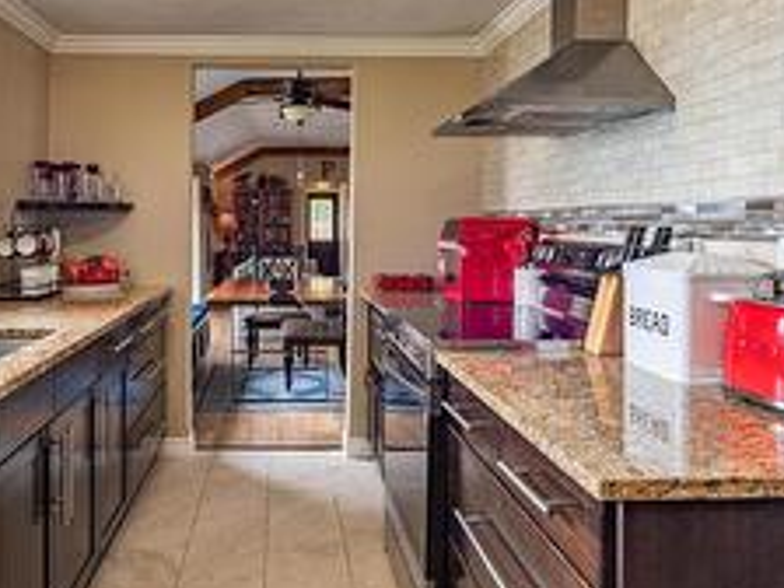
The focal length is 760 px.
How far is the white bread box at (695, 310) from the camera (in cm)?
170.6
